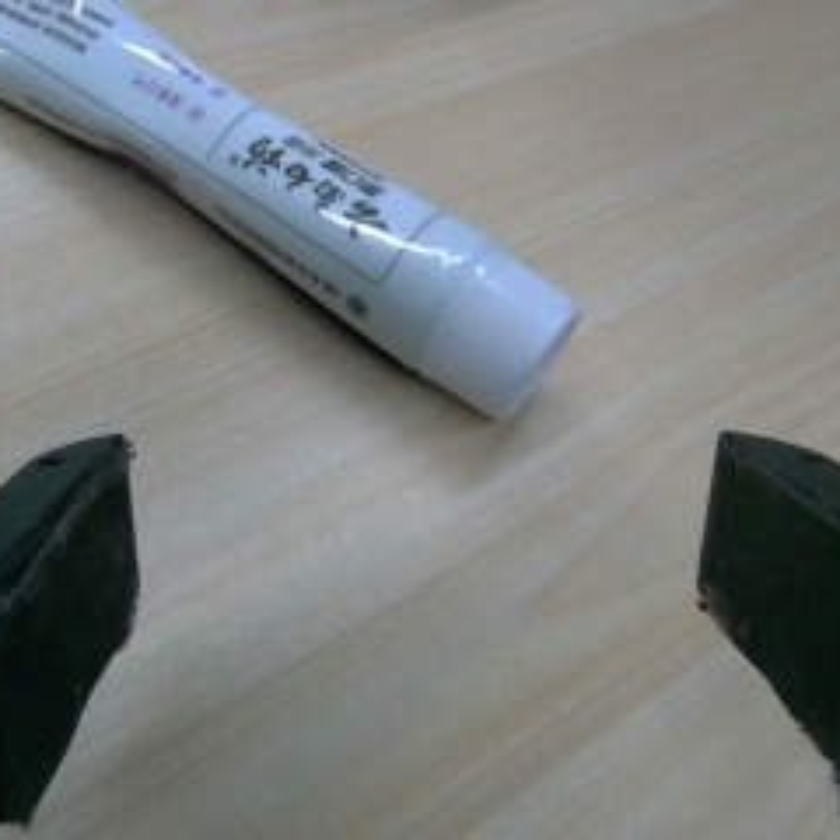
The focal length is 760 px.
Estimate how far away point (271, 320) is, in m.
0.161
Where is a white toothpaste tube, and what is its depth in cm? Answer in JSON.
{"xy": [418, 281], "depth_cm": 13.7}
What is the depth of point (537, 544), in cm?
14.2
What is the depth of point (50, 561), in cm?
7.1
